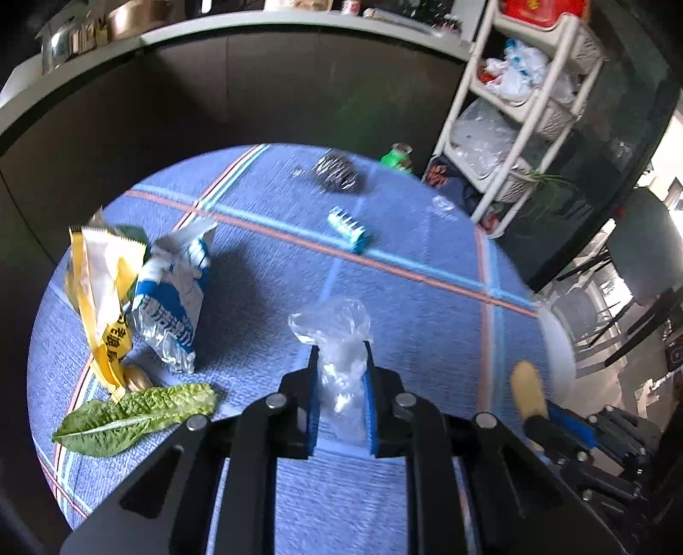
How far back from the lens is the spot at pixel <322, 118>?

88 centimetres.

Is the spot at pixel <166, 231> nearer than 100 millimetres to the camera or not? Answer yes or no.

No.

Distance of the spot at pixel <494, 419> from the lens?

6 centimetres.

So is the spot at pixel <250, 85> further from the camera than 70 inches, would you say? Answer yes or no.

No.

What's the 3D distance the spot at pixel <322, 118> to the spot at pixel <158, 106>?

65 centimetres.

